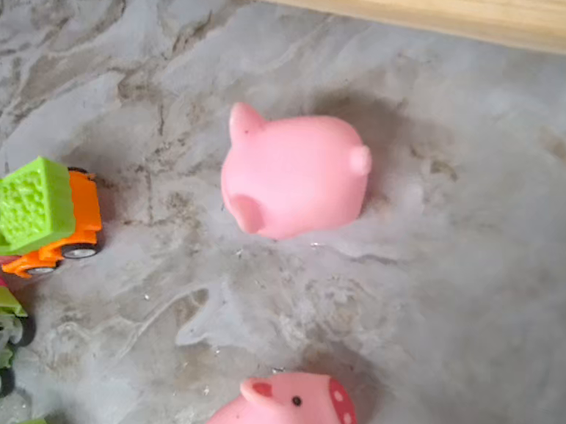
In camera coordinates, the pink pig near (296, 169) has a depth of 5 in.
